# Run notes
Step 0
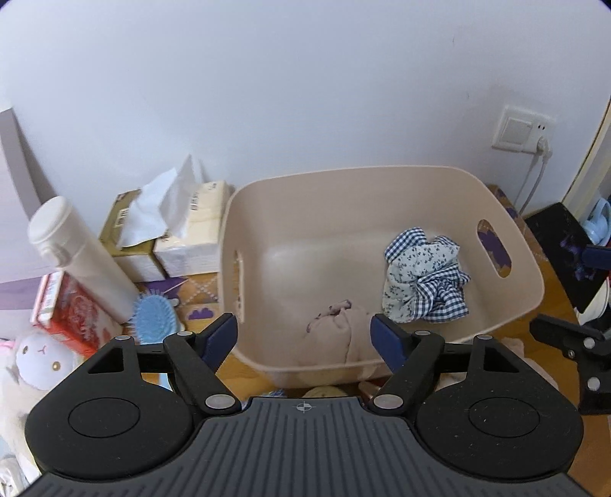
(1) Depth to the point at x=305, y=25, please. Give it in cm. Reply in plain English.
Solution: Roughly 25.7 centimetres from the viewpoint.
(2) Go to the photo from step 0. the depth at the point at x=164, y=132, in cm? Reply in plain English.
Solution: 37.4 centimetres or so.
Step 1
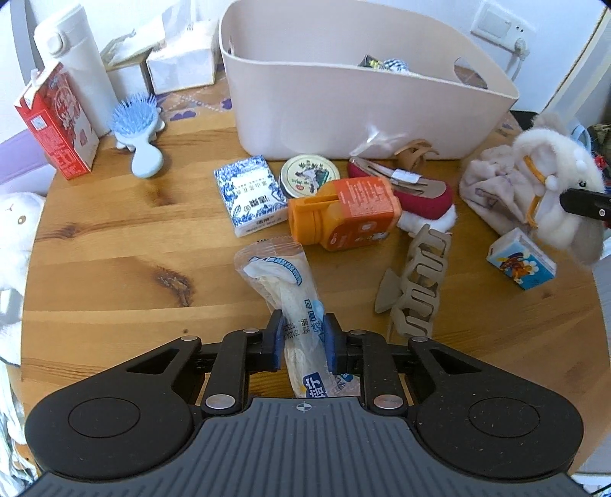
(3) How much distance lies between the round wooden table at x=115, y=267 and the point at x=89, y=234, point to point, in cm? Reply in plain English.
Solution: Around 4.3 centimetres, point to point.
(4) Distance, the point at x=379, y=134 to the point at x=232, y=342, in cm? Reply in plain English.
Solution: I'd say 19.8 centimetres.
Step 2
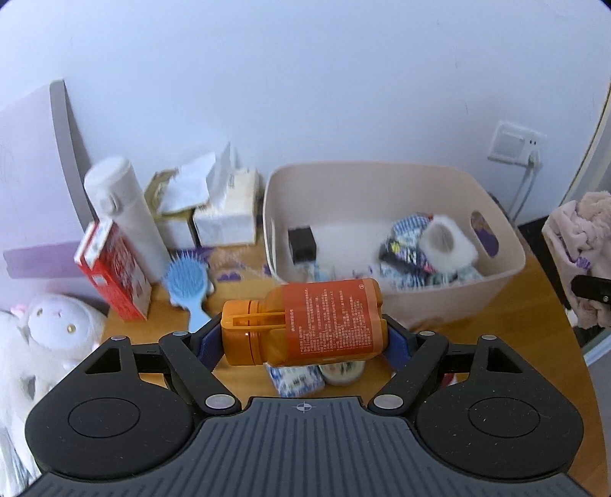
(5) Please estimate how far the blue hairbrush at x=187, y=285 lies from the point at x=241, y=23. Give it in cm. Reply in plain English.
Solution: That's roughly 35.8 centimetres.
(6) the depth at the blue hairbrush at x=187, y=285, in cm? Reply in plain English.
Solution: I'd say 35.3 centimetres.
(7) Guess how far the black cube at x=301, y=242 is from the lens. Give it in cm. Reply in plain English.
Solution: Estimated at 38.1 centimetres.
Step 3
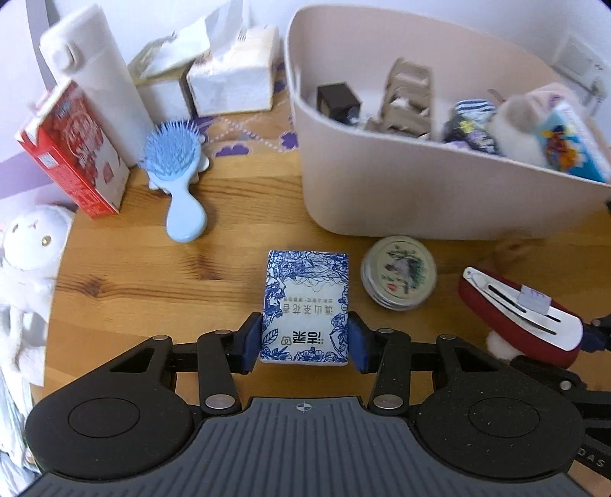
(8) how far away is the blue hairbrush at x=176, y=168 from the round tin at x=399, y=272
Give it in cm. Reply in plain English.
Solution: approx 20.5 centimetres
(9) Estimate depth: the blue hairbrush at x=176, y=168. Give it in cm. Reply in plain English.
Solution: Somewhere near 22.9 centimetres.
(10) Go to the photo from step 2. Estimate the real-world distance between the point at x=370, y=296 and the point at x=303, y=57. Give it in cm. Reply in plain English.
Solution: Best guess: 36.6 centimetres.
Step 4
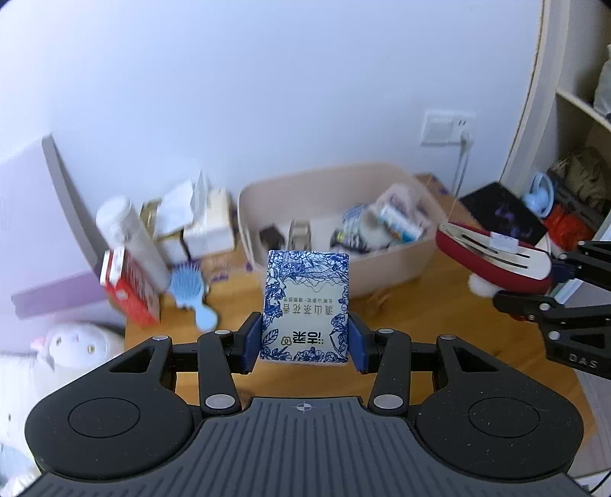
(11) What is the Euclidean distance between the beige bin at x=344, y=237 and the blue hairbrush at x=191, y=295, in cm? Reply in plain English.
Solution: Approximately 26.4 centimetres.
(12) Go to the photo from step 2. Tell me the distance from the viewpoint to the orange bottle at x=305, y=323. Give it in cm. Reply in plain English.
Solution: Somewhere near 11.0 centimetres.
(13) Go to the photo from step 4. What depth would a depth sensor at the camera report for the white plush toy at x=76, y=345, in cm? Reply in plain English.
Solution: Around 42.7 centimetres.
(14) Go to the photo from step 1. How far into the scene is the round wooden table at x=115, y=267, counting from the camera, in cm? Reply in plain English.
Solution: The camera is 19.4 centimetres from the round wooden table at x=115, y=267.
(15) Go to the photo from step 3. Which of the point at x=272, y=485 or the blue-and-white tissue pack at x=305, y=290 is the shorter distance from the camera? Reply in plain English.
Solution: The point at x=272, y=485 is in front.
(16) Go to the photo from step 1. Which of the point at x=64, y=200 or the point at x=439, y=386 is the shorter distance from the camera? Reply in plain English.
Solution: The point at x=439, y=386 is nearer.
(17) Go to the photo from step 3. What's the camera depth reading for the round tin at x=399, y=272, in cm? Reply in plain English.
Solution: Approximately 19.1 centimetres.
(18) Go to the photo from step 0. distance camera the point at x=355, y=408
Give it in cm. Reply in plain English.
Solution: Looks like 5.9 centimetres.
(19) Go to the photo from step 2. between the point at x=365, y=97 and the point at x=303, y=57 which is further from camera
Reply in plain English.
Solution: The point at x=365, y=97, I'd say.
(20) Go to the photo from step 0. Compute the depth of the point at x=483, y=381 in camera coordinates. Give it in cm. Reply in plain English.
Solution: That's 6.2 centimetres.
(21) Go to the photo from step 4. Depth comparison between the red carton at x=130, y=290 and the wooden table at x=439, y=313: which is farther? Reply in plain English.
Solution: The more distant is the wooden table.
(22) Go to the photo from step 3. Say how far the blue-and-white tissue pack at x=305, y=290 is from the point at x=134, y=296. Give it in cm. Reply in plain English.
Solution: Looks like 14.5 centimetres.
